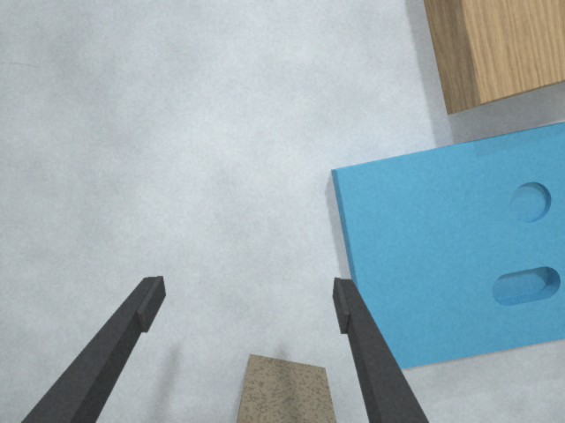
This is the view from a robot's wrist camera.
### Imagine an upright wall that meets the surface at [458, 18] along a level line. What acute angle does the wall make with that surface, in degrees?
0 degrees.

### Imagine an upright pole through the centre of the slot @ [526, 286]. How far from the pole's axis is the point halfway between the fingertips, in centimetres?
16 cm.

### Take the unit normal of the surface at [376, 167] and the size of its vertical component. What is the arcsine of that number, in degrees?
90 degrees.

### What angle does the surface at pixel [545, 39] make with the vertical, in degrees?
90 degrees.

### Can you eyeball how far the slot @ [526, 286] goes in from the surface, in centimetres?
1 cm.

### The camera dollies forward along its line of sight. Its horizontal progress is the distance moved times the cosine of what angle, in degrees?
82 degrees.

